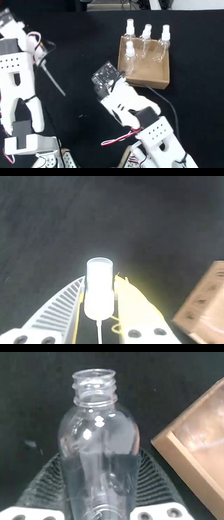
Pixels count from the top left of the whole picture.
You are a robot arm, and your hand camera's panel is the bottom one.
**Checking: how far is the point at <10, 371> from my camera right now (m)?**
I'd estimate 0.238m.

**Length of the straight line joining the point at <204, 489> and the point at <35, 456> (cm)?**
I'd say 19.6cm.

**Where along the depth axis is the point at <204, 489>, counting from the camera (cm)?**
20.8cm.

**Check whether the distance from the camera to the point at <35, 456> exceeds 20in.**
no

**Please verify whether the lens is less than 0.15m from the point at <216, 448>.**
no

